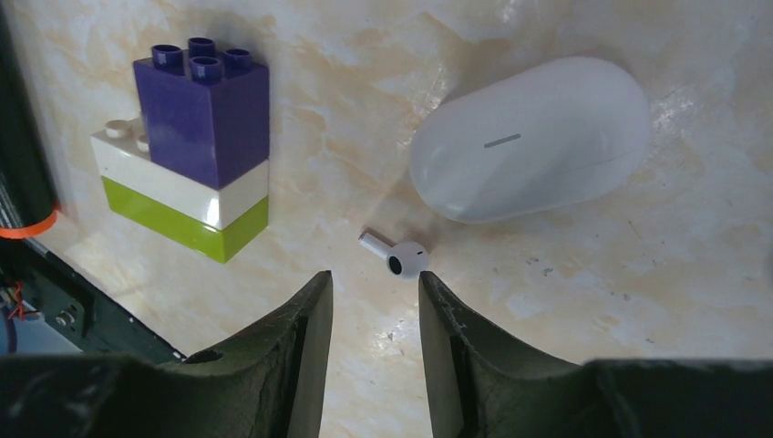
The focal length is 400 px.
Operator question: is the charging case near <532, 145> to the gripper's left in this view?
no
